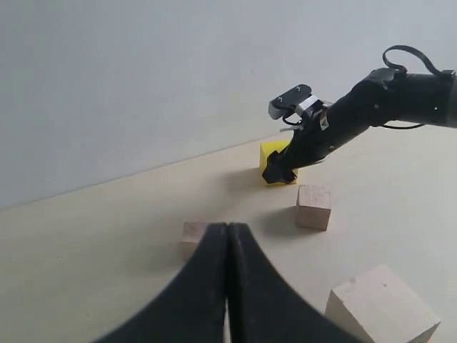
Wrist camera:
From the image, the width of the medium-small cube at pixel (315, 206) is estimated at 51 mm.
The camera is separated from the large cube at pixel (381, 311) by 374 mm.
Between the tiny cube at pixel (192, 236) and the medium-small cube at pixel (315, 206), the distance is 193 mm.
The medium-small cube at pixel (315, 206) sits 543 mm from the camera.
